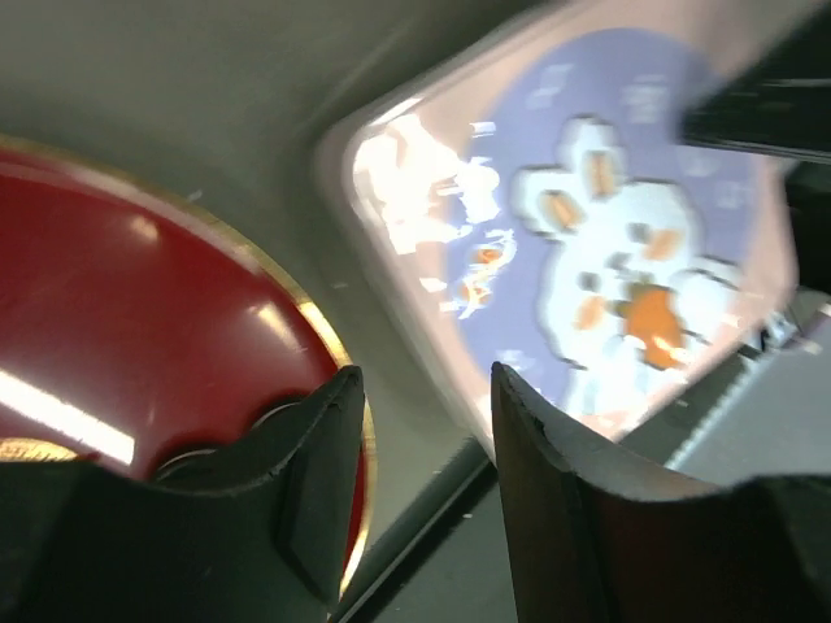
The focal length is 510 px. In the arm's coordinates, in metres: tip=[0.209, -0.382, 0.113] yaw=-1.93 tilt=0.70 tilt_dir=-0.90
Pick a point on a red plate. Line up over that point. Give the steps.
Red plate: at (151, 327)
Spot straight below the gripper: (342, 297)
Offset right in the image ≈ -0.082 m
Offset up in the image ≈ -0.003 m
Image right, in the arm's axes = (cos(yaw), sin(yaw)) = (cos(-1.93), sin(-1.93)) = (-0.352, -0.936)
Image up, in the arm's axes = (-sin(yaw), cos(yaw)) = (0.936, -0.352)
Move = offset right · image right + offset up · image up = -0.082 · (-0.352, -0.936) + (-0.003) · (0.936, -0.352) = (0.026, 0.078) m
New position = tip + move = (0.209, -0.382) + (0.026, 0.078) = (0.235, -0.304) m
Distance to move = √(0.026² + 0.078²) = 0.082 m
Lined up before the move (within 0.02 m)? 0.082 ≥ 0.02, so no
